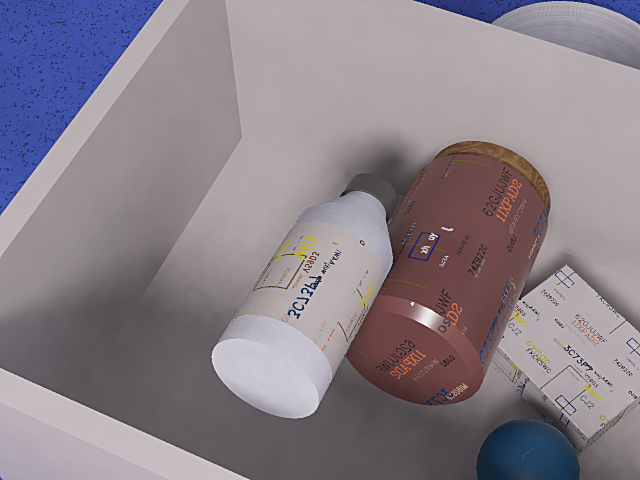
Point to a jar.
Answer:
(453, 274)

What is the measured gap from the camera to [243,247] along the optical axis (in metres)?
0.660

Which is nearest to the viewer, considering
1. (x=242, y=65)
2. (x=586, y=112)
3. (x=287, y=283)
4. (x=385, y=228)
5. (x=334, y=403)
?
(x=287, y=283)

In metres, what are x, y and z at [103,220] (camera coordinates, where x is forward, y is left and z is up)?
(0.549, 0.122, 0.011)

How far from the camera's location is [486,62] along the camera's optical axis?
0.545 m

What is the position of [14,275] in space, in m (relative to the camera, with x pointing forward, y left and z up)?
(0.479, 0.150, -0.017)

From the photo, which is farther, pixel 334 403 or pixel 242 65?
pixel 242 65

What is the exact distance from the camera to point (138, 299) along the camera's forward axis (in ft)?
2.088

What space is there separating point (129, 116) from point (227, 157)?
0.552 ft

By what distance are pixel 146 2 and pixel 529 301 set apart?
15.85 inches

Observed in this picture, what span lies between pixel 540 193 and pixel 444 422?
15.1cm

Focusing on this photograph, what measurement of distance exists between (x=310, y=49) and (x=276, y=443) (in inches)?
9.49

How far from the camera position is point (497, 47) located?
1.747ft

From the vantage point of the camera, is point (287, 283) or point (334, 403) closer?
point (287, 283)

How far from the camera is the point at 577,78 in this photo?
1.724 ft

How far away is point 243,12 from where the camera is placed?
1.968 ft

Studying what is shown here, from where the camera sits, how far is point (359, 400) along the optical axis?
0.599 m

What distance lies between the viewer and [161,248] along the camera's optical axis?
0.642 meters

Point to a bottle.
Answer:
[310,301]
